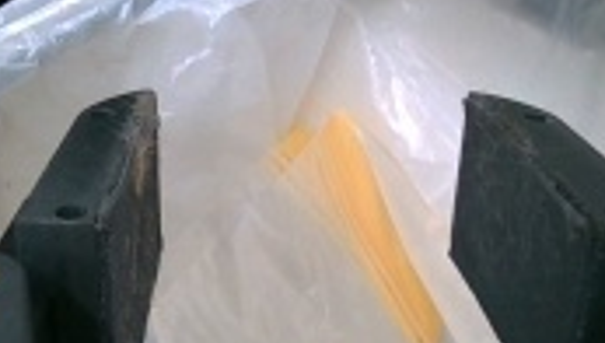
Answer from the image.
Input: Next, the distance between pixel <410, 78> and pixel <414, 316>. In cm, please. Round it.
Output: About 10 cm apart.
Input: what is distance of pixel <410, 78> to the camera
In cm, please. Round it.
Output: Around 27 cm.
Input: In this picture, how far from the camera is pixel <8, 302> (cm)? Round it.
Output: The camera is 7 cm from pixel <8, 302>.
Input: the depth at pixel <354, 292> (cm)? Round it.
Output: It's roughly 30 cm from the lens.
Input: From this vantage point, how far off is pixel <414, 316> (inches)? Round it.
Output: Looks like 12 in.
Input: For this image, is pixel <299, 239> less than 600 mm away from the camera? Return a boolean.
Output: true
